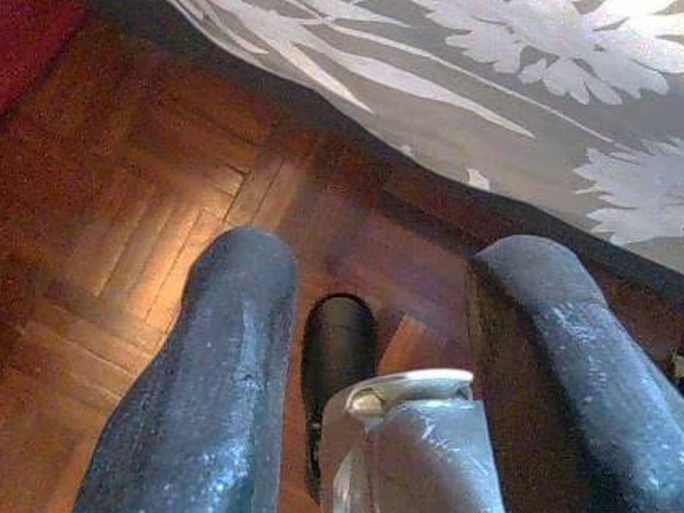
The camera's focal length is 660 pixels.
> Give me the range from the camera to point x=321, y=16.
308 mm
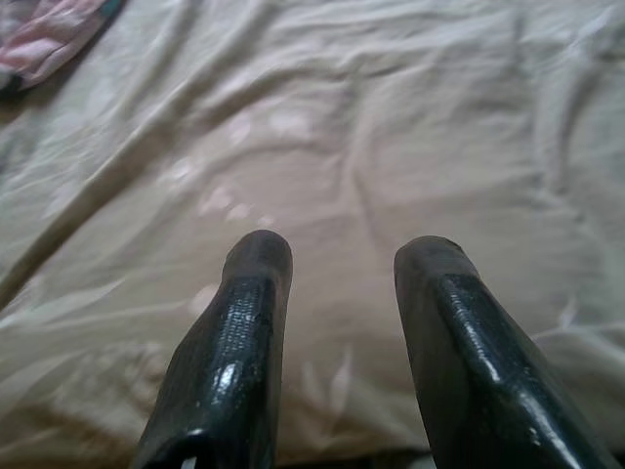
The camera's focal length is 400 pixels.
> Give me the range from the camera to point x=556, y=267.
249 mm
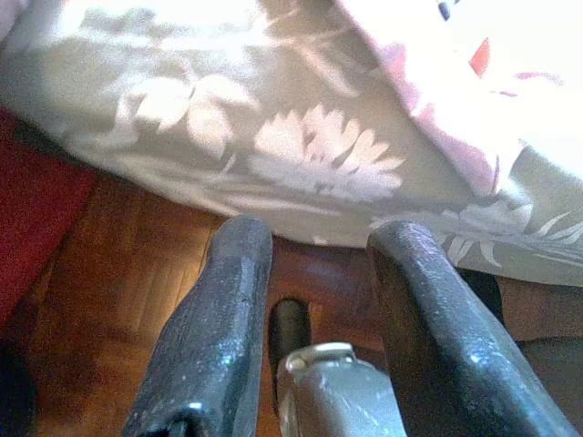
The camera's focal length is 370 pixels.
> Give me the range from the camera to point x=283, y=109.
244 mm
